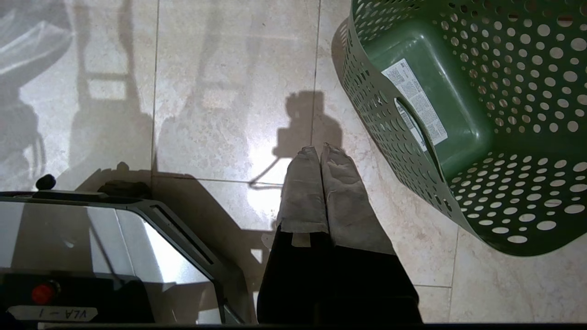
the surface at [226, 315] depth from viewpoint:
42.5 cm.
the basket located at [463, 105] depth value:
61.0 cm.
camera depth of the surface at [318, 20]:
61.4 cm.
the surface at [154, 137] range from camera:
62.7 cm.
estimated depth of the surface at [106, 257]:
38.8 cm.
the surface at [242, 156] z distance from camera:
63.2 cm.
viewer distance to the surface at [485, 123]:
60.1 cm.
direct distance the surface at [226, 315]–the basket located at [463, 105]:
59.6 cm.
